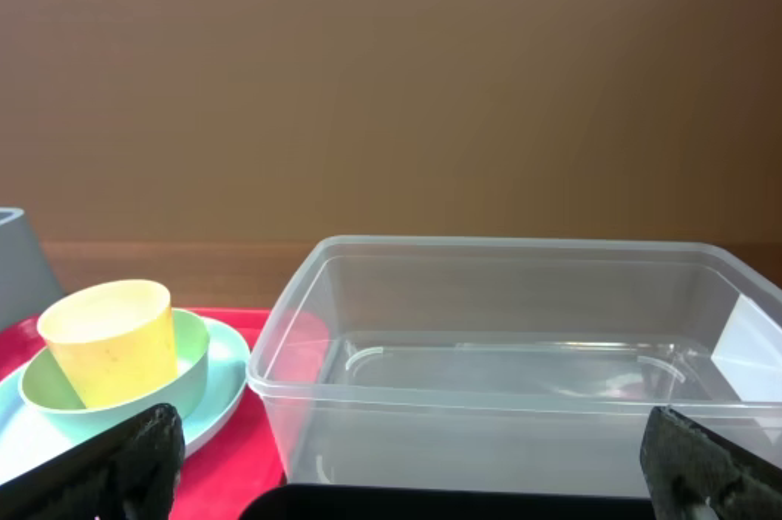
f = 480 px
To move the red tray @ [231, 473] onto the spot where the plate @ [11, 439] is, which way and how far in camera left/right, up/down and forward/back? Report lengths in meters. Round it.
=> left: 0.16 / up: 0.02 / forward: 0.02
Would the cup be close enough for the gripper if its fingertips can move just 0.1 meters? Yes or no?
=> no
